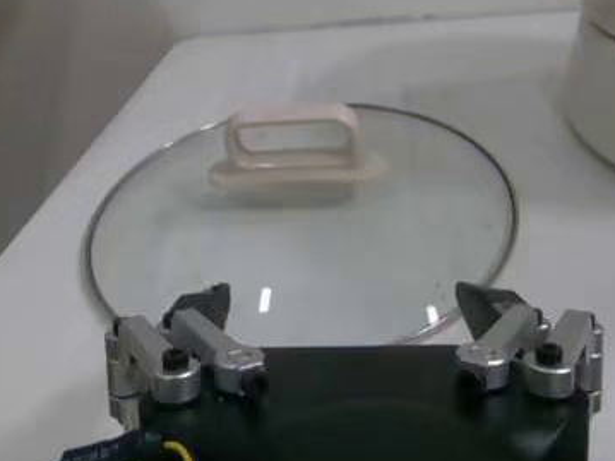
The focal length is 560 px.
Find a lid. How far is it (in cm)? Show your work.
Pixel: (334, 208)
Endpoints: (91, 225), (516, 225)
Size in the image = 516 - 91 = 425 px
Actual size ≈ 28.2 cm
Distance from the camera = focal length * actual size / size in the image = 560 * 28.2 / 425 = 37.2 cm
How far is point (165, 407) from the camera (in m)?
0.149
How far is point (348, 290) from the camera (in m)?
0.316
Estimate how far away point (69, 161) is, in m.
0.832
